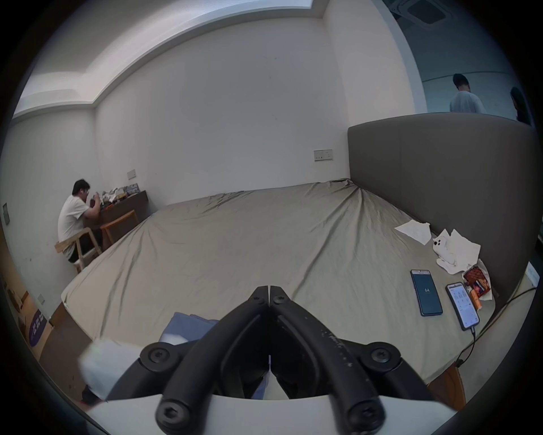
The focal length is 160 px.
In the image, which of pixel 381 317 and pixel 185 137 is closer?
pixel 381 317

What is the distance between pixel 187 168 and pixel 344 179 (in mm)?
1544

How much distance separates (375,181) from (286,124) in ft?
2.852

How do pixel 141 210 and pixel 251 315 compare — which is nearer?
pixel 251 315

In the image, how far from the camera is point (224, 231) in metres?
0.789

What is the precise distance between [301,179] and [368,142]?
26.96 inches

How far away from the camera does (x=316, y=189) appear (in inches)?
49.01

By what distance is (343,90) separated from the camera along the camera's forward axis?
1067mm

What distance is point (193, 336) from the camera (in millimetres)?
285

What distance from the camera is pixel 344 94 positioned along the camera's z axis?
1085 millimetres

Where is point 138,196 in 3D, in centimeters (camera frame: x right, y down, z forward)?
(-153.1, -24.4, 142.0)

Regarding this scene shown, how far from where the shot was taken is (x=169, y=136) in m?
1.281

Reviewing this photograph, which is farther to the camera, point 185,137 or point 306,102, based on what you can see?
point 185,137

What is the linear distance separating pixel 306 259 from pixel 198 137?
56.91 inches

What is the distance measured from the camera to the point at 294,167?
1.402m

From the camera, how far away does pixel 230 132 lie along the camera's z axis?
1.284 meters

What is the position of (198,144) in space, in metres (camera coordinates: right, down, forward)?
(-0.700, -0.700, 1.329)

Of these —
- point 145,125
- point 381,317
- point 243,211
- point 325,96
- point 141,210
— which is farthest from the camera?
point 141,210

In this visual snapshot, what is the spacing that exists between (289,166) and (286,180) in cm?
13.0

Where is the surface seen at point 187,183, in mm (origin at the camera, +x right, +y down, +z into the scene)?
(-867, -356, 1487)

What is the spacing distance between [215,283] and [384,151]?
1066mm

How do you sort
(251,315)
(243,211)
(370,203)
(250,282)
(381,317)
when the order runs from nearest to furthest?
(251,315), (381,317), (250,282), (370,203), (243,211)

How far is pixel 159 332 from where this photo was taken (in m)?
0.286
